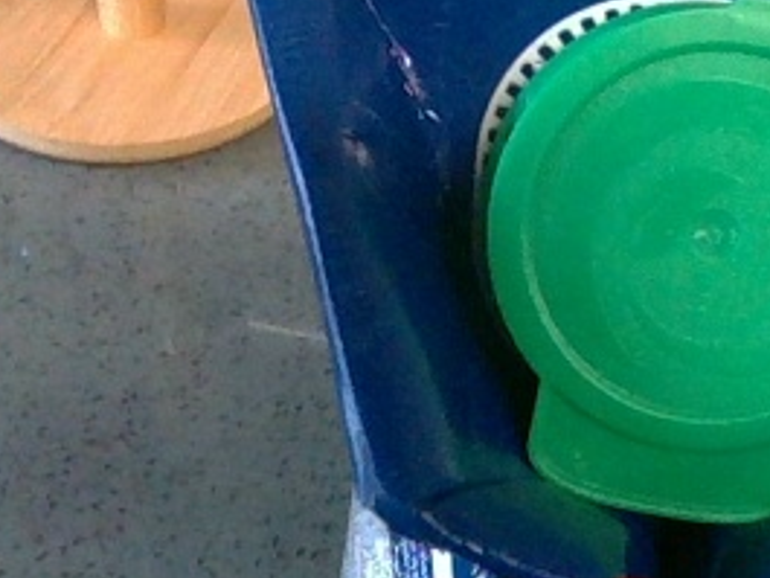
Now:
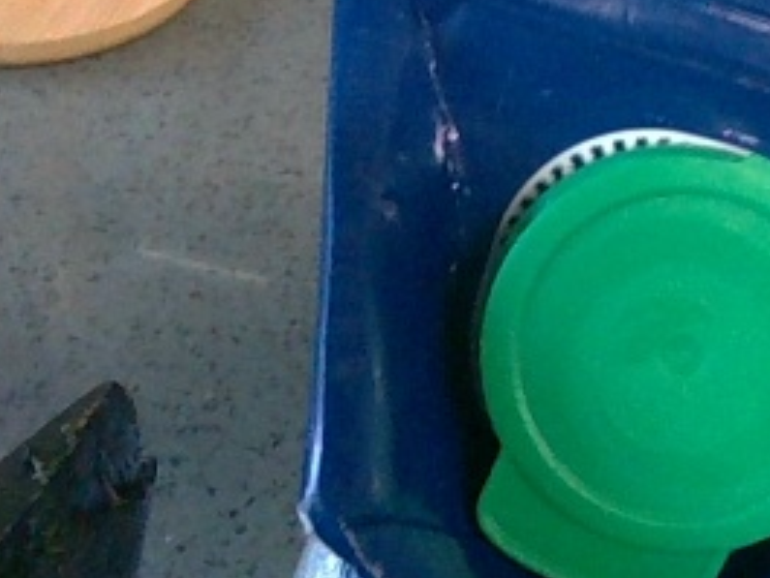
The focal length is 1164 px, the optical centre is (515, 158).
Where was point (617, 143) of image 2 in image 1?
moved
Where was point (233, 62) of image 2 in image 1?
hidden
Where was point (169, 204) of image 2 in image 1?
[297, 287]
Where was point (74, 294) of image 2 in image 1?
[220, 375]
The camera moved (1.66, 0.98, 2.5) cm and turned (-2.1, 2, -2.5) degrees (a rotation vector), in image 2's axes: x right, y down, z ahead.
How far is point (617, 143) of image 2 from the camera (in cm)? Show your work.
Match in image 1: it moved, so can't triangulate
Depth by eye ≈ 8.9 cm
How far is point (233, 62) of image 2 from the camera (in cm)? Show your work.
Match in image 1: hidden, so can't triangulate
Depth by eye ≈ 36.6 cm
